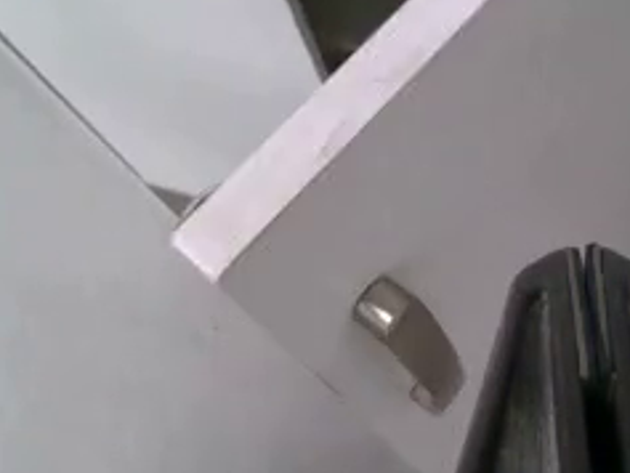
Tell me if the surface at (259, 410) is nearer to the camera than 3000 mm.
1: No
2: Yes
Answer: 2
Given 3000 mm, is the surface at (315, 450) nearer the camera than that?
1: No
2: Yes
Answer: 2
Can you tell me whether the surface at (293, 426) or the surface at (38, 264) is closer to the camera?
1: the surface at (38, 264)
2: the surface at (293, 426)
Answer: 2
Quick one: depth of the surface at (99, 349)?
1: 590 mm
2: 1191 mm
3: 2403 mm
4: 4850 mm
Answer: 2
